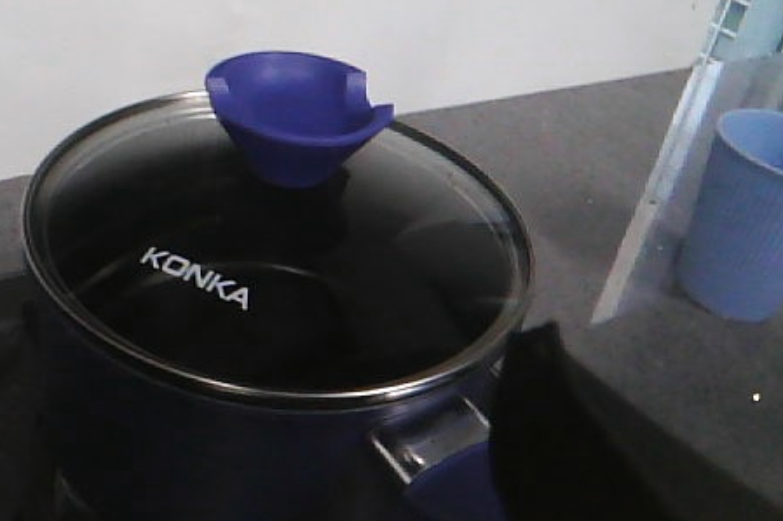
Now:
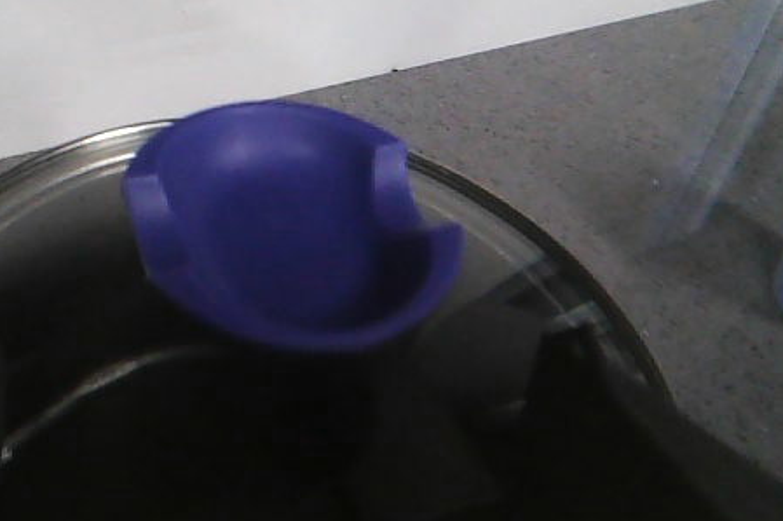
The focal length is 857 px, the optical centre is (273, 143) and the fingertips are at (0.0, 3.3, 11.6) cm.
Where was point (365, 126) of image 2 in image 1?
[342, 63]
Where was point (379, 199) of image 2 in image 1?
[349, 97]
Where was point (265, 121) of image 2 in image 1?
[285, 60]
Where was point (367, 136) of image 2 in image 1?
[343, 70]
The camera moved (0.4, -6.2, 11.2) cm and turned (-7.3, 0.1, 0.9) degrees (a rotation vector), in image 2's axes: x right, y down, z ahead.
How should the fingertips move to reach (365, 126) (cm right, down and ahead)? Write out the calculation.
Match in image 1: (342, 63)
Lens distortion: small
Without the rotation = (342, 63) rotated by (7.3, -0.1, -0.9) degrees = (340, -50)
Disparity in y = -50 − 126 = -176 px
Pixels from centre = -50 − 143 = -193 px
Depth = (focal length × move down − pixels from centre × move ahead) / disparity = (857 × (-6.2) − (-193) × 11.2) / (-176) = (-5313.4 − (-2161.6)) / (-176) = -3151.8 / (-176) = 17.9 cm
Right of the camera = (x − centre x) × depth / focal length = (365 − 273) × 17.9 / 857 = 1.9 cm
Down from the camera = (y − centre y) × depth / focal length = (126 − 143) × 17.9 / 857 = -0.4 cm
Offset = (right, down, depth) − fingertips = (1.9, -0.4, 17.9) − (0.0, 3.3, 11.6) = (1.9, -3.7, 6.3) cm
Between the fingers? no
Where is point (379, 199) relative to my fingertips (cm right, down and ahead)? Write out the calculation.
Match in image 1: (349, 97)
Lens distortion: small
Without the rotation = (349, 97) rotated by (7.3, -0.1, -0.9) degrees = (347, -15)
Disparity in y = -15 − 199 = -214 px
Pixels from centre = -15 − 143 = -158 px
Depth = (focal length × move down − pixels from centre × move ahead) / disparity = (857 × (-6.2) − (-158) × 11.2) / (-214) = (-5313.4 − (-1769.6)) / (-214) = -3543.8 / (-214) = 16.6 cm
Right of the camera = (x − centre x) × depth / focal length = (379 − 273) × 16.6 / 857 = 2.1 cm
Down from the camera = (y − centre y) × depth / focal length = (199 − 143) × 16.6 / 857 = 1.1 cm
Offset = (right, down, depth) − fingertips = (2.1, 1.1, 16.6) − (0.0, 3.3, 11.6) = (2.1, -2.2, 5.0) cm
Between the fingers? no
